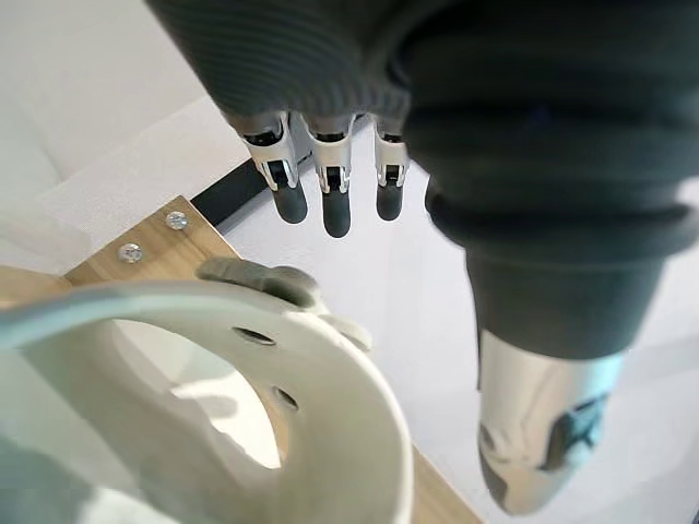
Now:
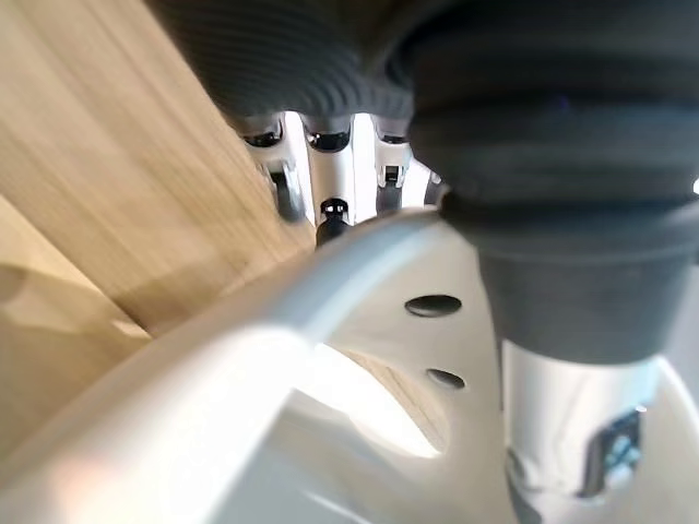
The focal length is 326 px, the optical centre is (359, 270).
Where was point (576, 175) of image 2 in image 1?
on the gripper
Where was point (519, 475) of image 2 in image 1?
on the gripper
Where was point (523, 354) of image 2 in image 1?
on the gripper
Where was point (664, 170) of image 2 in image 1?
on the gripper
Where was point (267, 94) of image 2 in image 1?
on the gripper
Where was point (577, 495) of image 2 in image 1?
on the gripper
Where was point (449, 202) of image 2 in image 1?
on the gripper
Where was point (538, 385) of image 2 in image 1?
on the gripper
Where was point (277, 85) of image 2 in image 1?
on the gripper
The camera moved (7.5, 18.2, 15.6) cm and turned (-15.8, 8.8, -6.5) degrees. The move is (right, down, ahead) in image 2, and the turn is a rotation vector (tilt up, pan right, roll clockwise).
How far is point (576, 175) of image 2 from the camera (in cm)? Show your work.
In image 1: it moves with the camera, so can't triangulate
Depth ≈ 4.6 cm
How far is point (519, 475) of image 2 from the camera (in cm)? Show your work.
In image 1: it moves with the camera, so can't triangulate
Depth ≈ 7.9 cm
